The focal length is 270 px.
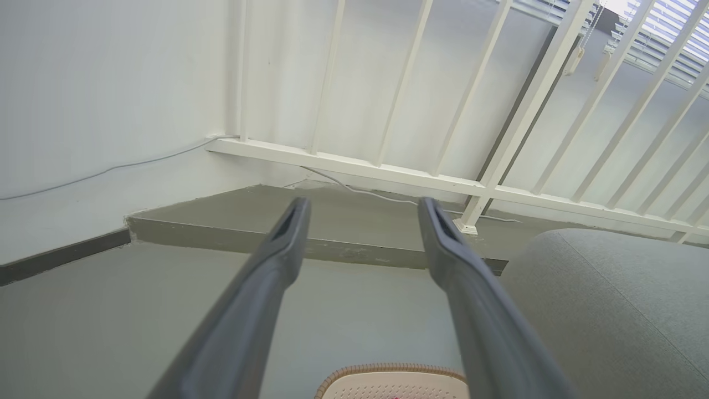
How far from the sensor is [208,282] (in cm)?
62.8

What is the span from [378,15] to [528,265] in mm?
811

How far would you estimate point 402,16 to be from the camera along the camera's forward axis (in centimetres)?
83.0

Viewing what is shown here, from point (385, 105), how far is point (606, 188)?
3.033ft

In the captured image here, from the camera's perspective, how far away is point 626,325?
0.406 metres

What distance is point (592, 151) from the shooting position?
37.64 inches

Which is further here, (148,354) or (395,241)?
(395,241)

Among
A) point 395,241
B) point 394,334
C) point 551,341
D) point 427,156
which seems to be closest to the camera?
point 551,341

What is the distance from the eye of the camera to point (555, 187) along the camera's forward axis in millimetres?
1017

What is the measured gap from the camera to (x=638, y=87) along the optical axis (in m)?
0.846

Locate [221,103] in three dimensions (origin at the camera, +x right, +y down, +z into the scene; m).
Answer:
(-0.334, -0.220, 0.678)

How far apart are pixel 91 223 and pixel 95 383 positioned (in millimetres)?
338

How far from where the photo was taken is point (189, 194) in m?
0.735

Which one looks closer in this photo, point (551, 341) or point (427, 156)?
point (551, 341)

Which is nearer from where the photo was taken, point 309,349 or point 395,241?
point 309,349

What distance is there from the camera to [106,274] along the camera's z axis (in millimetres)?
577

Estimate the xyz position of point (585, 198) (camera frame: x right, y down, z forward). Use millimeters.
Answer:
(885, 29, 999)

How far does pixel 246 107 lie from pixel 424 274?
69.0 centimetres

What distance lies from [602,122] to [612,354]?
837 millimetres

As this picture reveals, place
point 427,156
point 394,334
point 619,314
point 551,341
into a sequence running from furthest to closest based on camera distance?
point 427,156
point 394,334
point 551,341
point 619,314

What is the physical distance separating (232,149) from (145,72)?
0.251 metres

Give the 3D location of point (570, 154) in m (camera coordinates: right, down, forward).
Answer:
(0.781, -0.130, 0.948)

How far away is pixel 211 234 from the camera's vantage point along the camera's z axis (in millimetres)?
689
